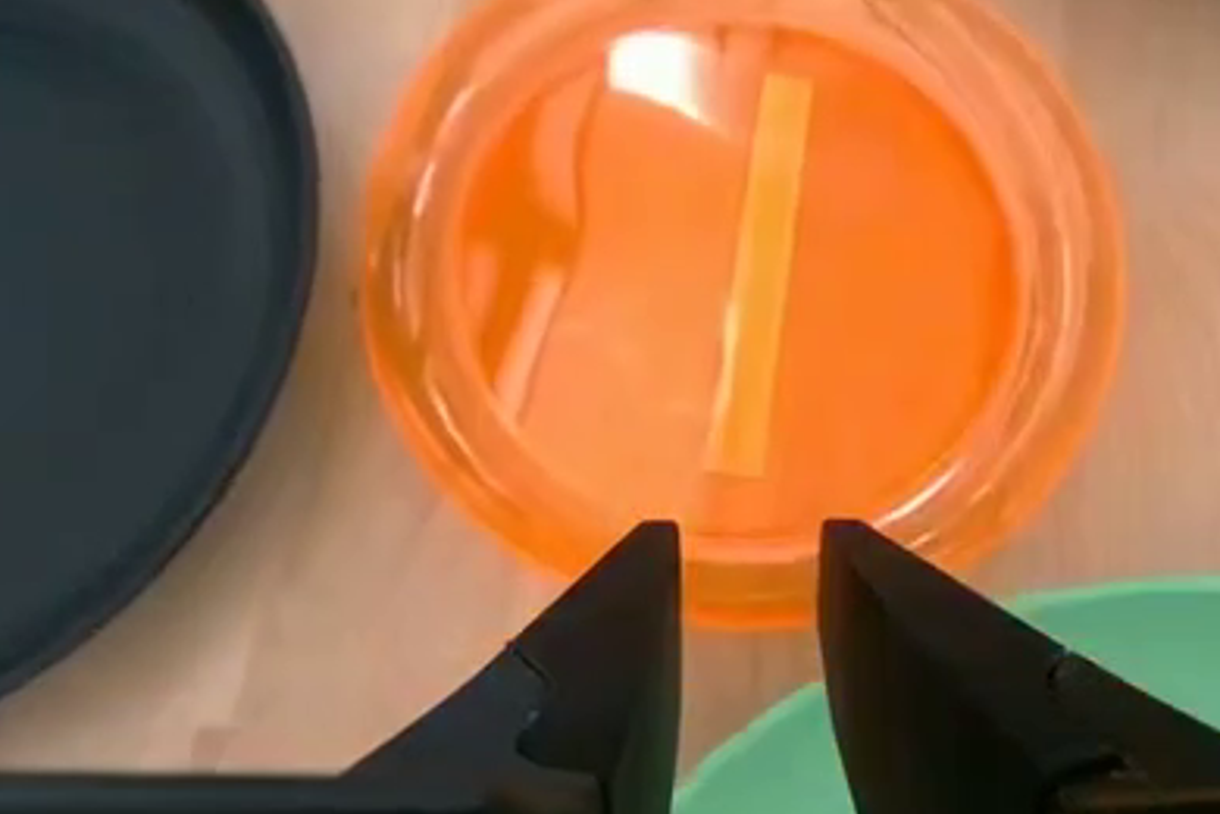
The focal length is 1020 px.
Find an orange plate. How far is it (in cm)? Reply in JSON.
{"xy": [742, 255], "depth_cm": 21.9}
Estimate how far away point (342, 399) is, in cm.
21.0
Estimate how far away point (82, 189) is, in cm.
21.9
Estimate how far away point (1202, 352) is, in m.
0.214
